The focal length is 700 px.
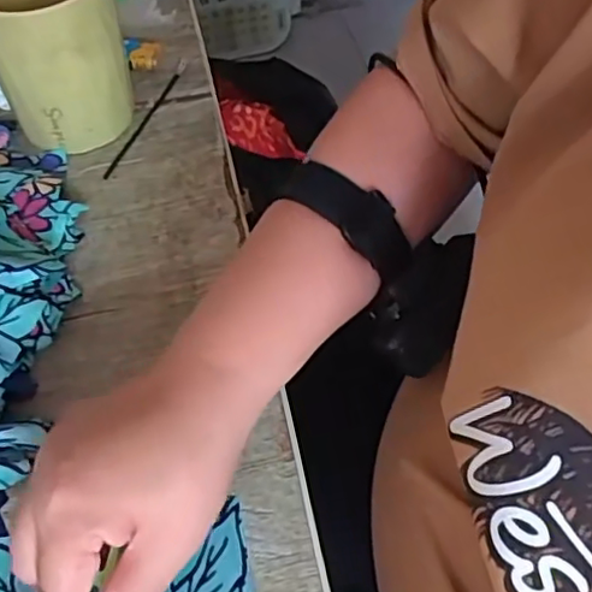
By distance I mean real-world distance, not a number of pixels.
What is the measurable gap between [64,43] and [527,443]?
11.98 inches

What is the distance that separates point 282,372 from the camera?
11.52 inches

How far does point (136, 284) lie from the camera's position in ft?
1.245

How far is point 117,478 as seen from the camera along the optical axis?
0.832 feet

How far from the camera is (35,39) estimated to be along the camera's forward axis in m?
0.353

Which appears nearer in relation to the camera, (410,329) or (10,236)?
(410,329)

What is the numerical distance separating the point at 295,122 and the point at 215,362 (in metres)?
0.777

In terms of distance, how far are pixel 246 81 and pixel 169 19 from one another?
0.490 m

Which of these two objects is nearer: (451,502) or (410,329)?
(451,502)

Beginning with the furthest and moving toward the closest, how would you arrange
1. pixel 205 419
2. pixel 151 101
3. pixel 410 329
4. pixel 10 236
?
pixel 151 101 > pixel 10 236 > pixel 410 329 > pixel 205 419

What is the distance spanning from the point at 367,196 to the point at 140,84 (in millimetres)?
230

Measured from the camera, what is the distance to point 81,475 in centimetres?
25.2

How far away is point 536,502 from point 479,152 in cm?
15.3

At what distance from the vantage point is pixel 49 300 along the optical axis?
357 mm

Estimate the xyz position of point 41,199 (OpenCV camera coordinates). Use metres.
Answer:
(-0.145, -0.055, 0.388)

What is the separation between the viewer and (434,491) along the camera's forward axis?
29.3 cm

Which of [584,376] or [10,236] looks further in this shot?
[10,236]

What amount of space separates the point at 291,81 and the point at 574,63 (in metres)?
0.827

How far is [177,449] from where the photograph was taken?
262 millimetres

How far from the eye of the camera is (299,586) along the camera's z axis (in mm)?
300

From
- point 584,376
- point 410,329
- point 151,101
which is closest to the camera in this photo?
point 584,376

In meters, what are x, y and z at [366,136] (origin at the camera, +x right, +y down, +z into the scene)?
(0.032, -0.073, 0.321)

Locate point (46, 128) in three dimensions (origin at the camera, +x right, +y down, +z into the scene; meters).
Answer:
(-0.151, -0.101, 0.409)
